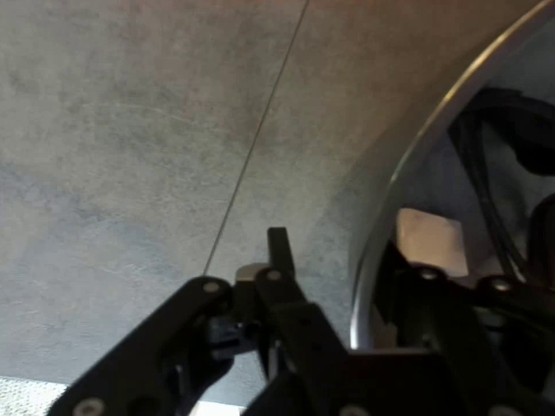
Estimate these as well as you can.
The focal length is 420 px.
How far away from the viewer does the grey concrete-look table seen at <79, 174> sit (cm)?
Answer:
16.3 cm.
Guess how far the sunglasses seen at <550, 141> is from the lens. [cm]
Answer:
19.3 cm.
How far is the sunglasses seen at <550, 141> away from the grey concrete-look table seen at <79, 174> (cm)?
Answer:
19.9 cm.
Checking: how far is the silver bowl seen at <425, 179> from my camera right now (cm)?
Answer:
20.8 cm.
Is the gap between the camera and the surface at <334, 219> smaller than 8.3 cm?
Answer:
No.
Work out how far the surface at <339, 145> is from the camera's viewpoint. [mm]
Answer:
190 mm.
